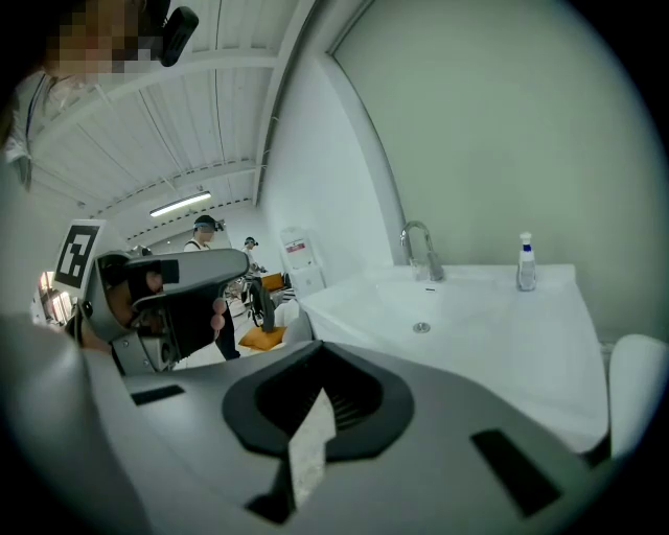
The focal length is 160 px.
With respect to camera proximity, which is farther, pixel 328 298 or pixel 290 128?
pixel 290 128

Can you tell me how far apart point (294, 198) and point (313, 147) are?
735 mm

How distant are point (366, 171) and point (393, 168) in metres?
0.17

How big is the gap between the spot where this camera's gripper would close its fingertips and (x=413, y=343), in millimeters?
531

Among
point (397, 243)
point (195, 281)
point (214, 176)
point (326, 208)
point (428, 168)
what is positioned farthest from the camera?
point (214, 176)

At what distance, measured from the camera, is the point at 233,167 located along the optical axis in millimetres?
2244

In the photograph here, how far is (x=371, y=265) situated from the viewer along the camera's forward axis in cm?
101.9

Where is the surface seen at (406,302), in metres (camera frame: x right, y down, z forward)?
(0.344, 0.160, 0.656)

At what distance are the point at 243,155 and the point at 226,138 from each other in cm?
54.1

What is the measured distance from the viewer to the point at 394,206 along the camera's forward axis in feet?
2.75

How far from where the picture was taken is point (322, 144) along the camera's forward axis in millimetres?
1007

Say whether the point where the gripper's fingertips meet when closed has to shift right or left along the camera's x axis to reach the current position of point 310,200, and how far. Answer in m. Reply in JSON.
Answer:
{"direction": "left", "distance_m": 0.168}

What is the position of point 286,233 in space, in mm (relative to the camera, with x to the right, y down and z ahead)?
(-464, -366, 1681)

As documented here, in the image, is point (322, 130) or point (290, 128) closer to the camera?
point (322, 130)

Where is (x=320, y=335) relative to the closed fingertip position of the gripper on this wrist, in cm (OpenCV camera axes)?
(-4.1, 32.6, 71.5)

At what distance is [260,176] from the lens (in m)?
2.83

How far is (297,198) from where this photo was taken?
1704mm

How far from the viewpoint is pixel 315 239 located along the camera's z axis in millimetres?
1648

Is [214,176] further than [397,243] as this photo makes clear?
Yes

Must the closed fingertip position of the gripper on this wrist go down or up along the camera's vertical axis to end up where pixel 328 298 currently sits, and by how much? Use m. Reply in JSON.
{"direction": "down", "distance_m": 0.107}

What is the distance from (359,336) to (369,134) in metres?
1.07

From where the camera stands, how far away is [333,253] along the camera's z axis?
1389 mm

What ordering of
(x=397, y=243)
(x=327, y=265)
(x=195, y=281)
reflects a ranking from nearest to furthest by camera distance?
1. (x=195, y=281)
2. (x=397, y=243)
3. (x=327, y=265)

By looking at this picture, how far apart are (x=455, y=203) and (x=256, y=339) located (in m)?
1.95

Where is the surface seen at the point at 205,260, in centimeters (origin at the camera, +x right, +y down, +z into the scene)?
(-9.5, -0.5, 10.4)

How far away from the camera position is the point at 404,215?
0.85 meters

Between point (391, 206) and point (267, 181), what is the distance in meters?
2.69
